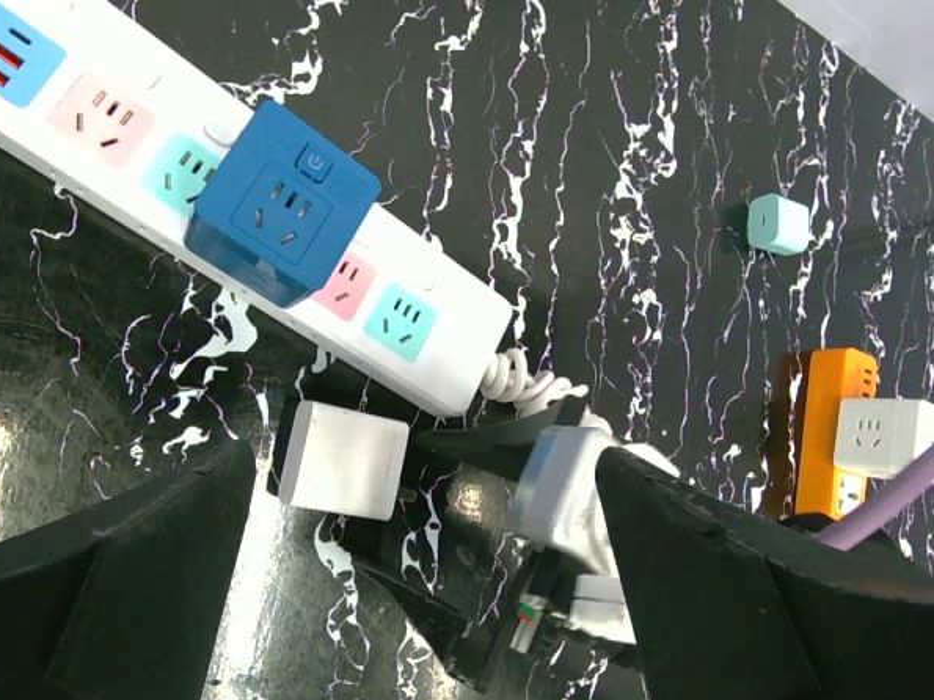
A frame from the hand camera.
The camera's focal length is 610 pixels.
Viewed upside down, would the blue cube-shaped socket adapter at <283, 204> look higher in the photo than the small white plug block at <342, 466>?
(a) no (b) yes

(a) no

If I poke the blue cube-shaped socket adapter on its right side, will it slide toward the centre of the photo?
(a) yes (b) no

(b) no

Panning which way, left or right, would be a mistake if you want the blue cube-shaped socket adapter centred in the shot?
(a) right (b) left

(a) right

Sweeping your gaze up the frame from its lower edge, which would you notice first, the small white plug block at <342, 466> or the blue cube-shaped socket adapter?
(a) the blue cube-shaped socket adapter (b) the small white plug block

(b) the small white plug block

